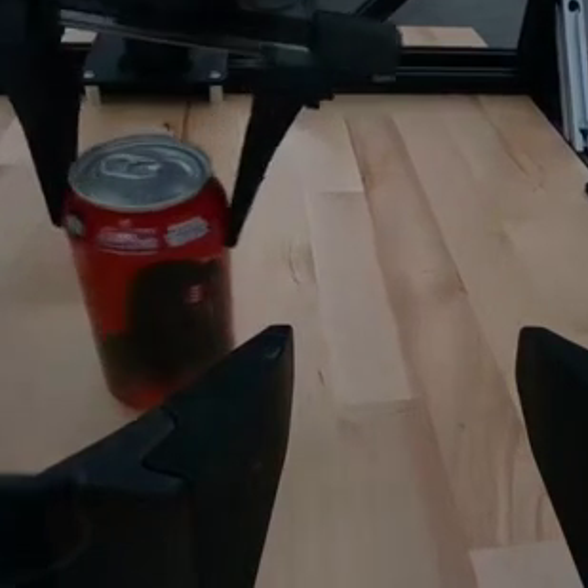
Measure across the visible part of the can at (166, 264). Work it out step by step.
True span: about 5.8 cm
Endpoints: (82, 287), (226, 249)
Span in pixels = sqrt((226 - 82)^2 + (287 - 249)^2) = 149 px
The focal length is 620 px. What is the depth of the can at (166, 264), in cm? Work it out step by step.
Distance = focal length * true span / span in pixels = 620 * 5.8 / 149 = 24.1 cm
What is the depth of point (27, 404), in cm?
29.7
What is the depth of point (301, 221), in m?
0.427
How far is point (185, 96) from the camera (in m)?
0.557
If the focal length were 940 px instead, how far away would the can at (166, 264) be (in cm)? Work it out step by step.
Distance = focal length * true span / span in pixels = 940 * 5.8 / 149 = 36.6 cm
